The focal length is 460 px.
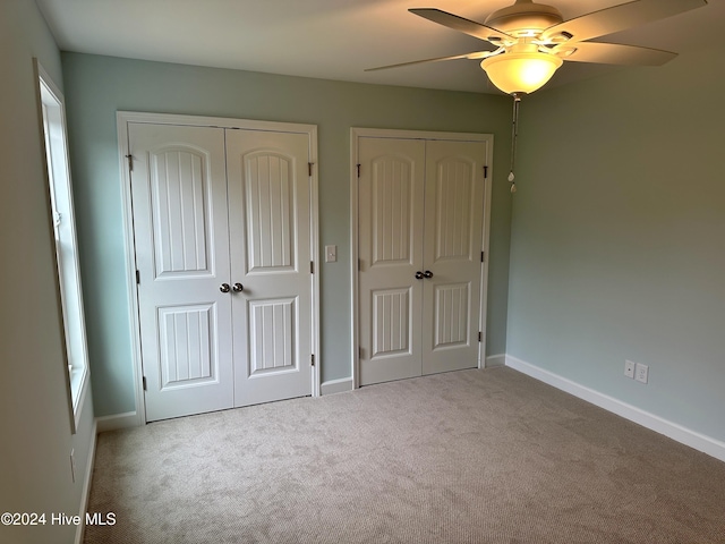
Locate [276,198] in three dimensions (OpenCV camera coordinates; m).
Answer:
(-0.62, -0.53, 3.35)

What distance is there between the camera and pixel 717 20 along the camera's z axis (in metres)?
2.31

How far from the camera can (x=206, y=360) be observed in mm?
3314

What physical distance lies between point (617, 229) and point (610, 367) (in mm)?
1009

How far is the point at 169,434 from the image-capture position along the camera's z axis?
3047 mm

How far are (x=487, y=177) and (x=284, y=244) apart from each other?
6.17ft

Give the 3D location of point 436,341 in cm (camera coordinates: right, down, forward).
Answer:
(65, 61, 409)

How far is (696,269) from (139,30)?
3443mm

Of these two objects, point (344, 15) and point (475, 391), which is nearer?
point (344, 15)

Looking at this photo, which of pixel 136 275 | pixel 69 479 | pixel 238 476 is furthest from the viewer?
pixel 136 275

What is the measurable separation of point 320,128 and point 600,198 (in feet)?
6.95

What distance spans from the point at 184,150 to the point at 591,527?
3.15 metres

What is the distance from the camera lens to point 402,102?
12.0 ft

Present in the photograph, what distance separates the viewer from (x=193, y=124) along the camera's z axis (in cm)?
305

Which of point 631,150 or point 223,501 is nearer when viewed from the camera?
point 223,501

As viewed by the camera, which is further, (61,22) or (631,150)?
(631,150)

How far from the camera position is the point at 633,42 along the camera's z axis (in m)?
2.59

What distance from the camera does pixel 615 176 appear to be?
3266 millimetres

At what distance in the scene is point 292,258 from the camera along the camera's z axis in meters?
3.47

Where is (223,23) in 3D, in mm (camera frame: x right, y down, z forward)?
(-696, -1247, 2328)

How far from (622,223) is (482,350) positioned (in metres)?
1.64

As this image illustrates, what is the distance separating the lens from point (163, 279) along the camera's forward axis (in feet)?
10.2

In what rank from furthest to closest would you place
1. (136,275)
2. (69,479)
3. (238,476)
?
1. (136,275)
2. (238,476)
3. (69,479)
